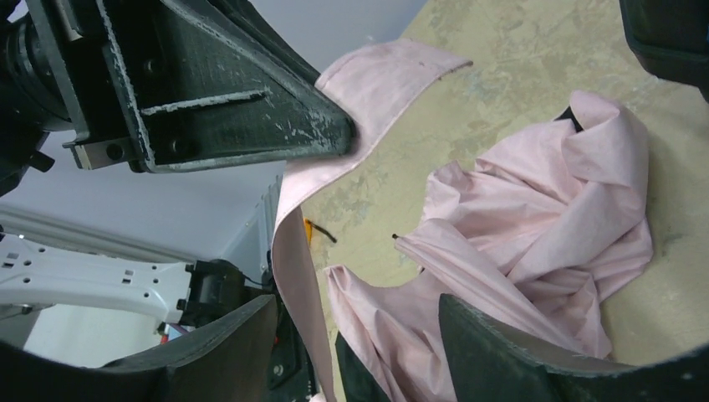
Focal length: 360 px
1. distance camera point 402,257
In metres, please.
Relative to the camera, point 402,257 sits at a depth of 0.405 m.
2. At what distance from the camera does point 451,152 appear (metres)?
From the viewpoint of this photo, point 451,152 is 0.402 m away.
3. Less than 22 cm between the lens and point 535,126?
nope
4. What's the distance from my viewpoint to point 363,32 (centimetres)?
Seen from the camera, point 363,32 lies at a depth of 57.9 cm.
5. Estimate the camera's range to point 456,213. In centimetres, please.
The distance between the lens and point 456,213 is 29.8 cm.
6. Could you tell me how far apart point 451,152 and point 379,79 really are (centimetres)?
The real-world distance between point 451,152 and point 379,79 is approximately 29.5 cm.
